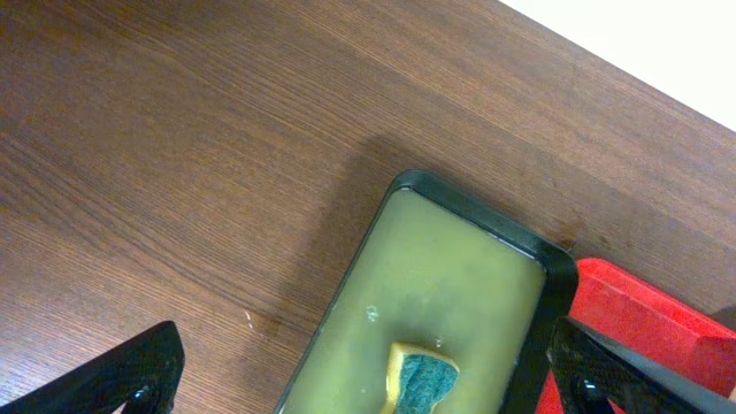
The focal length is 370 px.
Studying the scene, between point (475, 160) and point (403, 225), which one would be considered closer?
point (403, 225)

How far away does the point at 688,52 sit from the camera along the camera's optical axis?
390mm

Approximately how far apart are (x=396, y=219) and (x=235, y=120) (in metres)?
0.176

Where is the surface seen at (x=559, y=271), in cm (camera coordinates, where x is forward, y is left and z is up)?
(34.5, -17.6, -6.0)

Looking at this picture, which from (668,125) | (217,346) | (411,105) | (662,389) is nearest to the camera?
(662,389)

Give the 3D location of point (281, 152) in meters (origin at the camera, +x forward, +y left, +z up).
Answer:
(0.347, 0.082, 0.051)

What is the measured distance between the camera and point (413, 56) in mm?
397

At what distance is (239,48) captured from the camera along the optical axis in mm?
362

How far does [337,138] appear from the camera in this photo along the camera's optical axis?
0.361m

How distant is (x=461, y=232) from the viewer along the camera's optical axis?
357 mm

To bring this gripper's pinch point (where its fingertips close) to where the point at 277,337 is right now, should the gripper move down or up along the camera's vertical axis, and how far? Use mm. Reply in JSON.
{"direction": "down", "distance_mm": 75}

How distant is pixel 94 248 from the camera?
301mm

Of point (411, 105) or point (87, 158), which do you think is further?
point (411, 105)

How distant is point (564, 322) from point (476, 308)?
0.268 m

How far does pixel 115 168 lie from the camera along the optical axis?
31.8 cm

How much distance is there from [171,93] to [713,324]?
57.5 centimetres

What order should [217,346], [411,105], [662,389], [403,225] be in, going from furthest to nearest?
[411,105], [403,225], [217,346], [662,389]

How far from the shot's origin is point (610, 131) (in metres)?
0.423

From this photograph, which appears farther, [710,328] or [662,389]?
[710,328]

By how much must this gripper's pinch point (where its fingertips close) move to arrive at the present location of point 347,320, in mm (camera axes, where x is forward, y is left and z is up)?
(227, 18, -64)

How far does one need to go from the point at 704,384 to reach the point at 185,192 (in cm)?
53.6

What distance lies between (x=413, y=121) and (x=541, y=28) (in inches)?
8.20

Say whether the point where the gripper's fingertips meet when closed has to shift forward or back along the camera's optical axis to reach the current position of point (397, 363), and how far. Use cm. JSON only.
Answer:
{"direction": "forward", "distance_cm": 20.9}

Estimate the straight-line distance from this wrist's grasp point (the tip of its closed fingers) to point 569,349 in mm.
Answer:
49

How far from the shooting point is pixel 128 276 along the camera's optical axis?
302 mm

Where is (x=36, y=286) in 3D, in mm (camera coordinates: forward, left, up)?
(288, 260, -62)

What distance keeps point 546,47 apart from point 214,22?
14.39 inches
